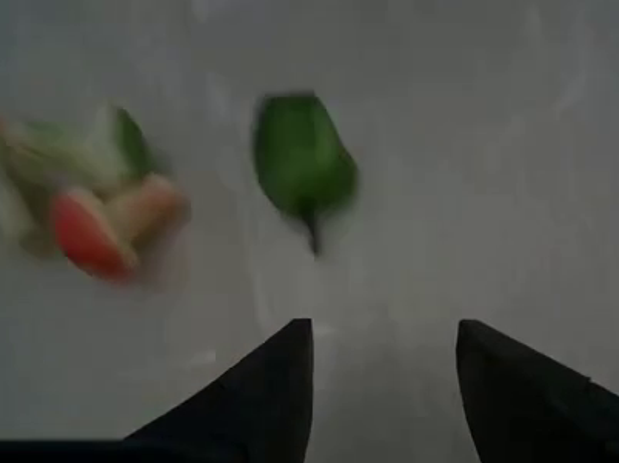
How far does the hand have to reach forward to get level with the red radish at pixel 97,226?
3.4 cm
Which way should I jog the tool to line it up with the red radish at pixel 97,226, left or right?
left
